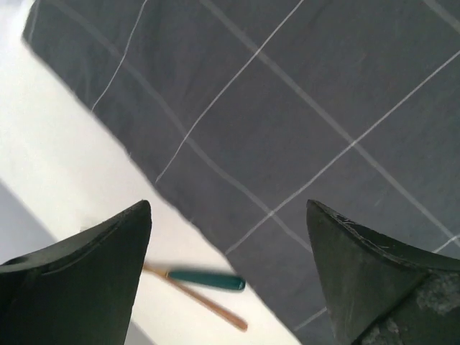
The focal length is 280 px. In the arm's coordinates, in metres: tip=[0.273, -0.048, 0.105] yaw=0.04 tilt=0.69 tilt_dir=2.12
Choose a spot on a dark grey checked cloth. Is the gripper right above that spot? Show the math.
Dark grey checked cloth: pixel (254, 108)
Going straight down, the gripper lands at: (269, 167)
Offset right in the image ≈ -0.012 m
Offset up in the image ≈ 0.047 m
Image right, in the arm's axes = (cos(yaw), sin(yaw)) = (cos(0.04), sin(0.04)) = (0.999, 0.040)
Image up, in the arm's axes = (-sin(yaw), cos(yaw)) = (-0.040, 0.999)
Move = offset right × image right + offset up × image up = -0.012 × (0.999, 0.040) + 0.047 × (-0.040, 0.999) = (-0.014, 0.046) m
Target = tip + move = (0.273, -0.048) + (-0.014, 0.046) = (0.259, -0.002) m
Distance to move = √((-0.014)² + 0.046²) = 0.048 m
Lined up (within 0.02 m)? 0.048 ≥ 0.02, so no
